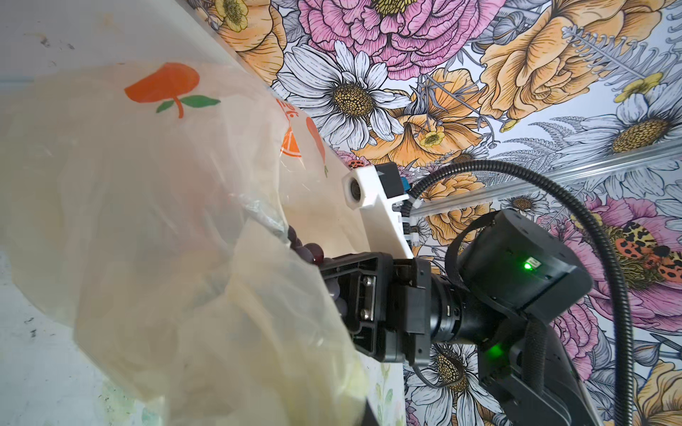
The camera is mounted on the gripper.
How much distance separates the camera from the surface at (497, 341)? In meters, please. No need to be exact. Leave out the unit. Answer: 0.21
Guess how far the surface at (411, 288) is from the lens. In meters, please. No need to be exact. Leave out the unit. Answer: 0.16
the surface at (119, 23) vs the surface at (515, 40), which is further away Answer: surface at (515, 40)
